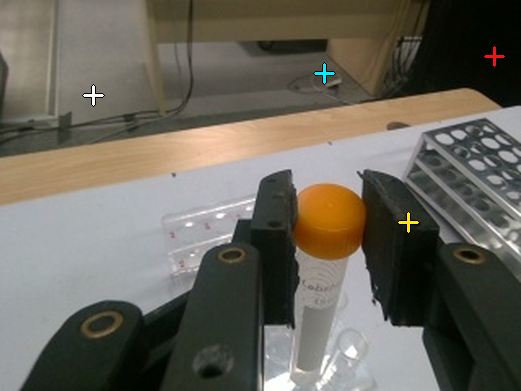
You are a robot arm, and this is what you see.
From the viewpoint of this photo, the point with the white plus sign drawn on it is 69.2 in away.
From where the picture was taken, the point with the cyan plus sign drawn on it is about 82.8 in away.
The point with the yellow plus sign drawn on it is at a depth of 2.9 in.
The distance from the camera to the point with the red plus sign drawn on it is 43.2 in.
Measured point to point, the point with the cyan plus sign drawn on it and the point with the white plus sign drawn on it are 49.5 in apart.
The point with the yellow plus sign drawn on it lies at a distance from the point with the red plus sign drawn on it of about 53.0 in.
